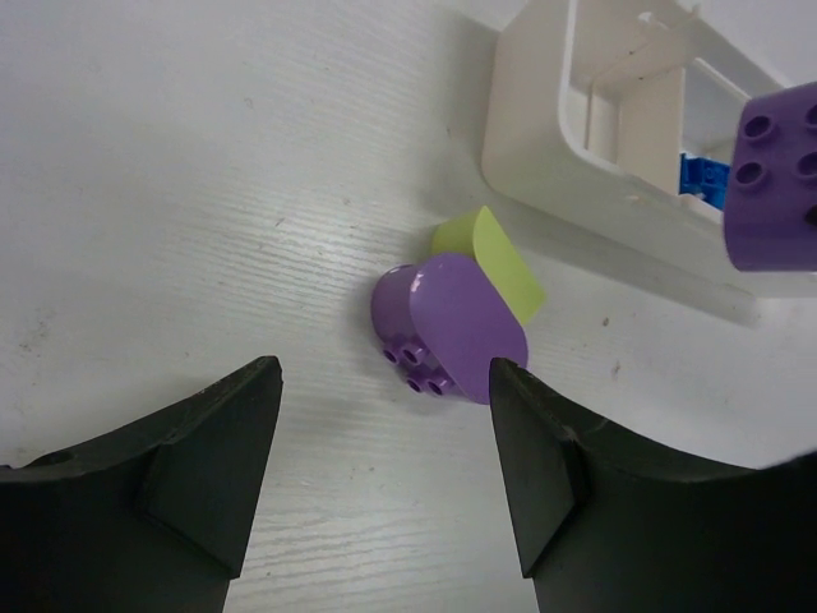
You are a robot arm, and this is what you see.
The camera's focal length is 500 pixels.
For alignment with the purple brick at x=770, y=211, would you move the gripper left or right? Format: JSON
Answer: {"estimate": "right"}
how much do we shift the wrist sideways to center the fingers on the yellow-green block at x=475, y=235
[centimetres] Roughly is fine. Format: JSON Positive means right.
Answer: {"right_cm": 3}
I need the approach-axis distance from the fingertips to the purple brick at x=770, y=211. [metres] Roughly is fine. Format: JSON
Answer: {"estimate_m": 0.04}
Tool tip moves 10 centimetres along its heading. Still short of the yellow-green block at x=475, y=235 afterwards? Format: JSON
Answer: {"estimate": false}
